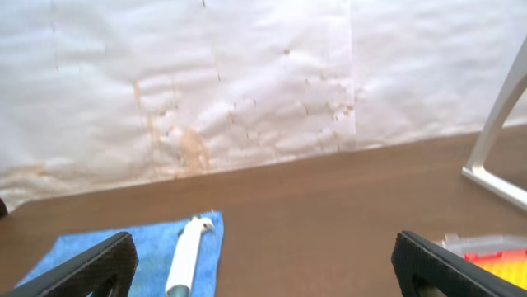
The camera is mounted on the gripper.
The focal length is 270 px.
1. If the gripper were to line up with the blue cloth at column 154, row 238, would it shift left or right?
Left
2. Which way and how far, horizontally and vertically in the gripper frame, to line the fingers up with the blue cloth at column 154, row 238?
18.5 centimeters to the left and 25.0 centimeters down
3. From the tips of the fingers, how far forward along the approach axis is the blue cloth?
24.2 centimeters
